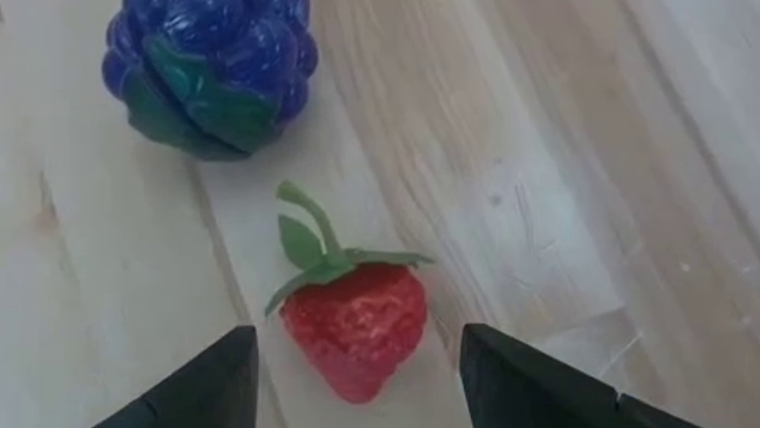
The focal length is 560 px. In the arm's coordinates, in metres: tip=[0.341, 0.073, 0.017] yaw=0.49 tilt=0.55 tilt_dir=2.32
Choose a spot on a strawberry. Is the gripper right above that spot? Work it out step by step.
Strawberry: at (353, 327)
Spot straight below the gripper: (363, 344)
Gap right in the image ≈ -0.002 m
Gap up in the image ≈ 0.003 m
Image right, in the arm's axes = (cos(yaw), sin(yaw)) = (cos(0.49), sin(0.49)) = (0.882, 0.471)
Image up, in the arm's axes = (-sin(yaw), cos(yaw)) = (-0.471, 0.882)
Move = gap right × image right + gap up × image up = -0.002 × (0.882, 0.471) + 0.003 × (-0.471, 0.882) = (-0.003, 0.002) m
Target = tip + move = (0.341, 0.073) + (-0.003, 0.002) = (0.338, 0.075) m
Distance to move = √((-0.003)² + 0.002²) = 0.004 m
Lined up (within 0.02 m)? 0.004 < 0.02, so yes
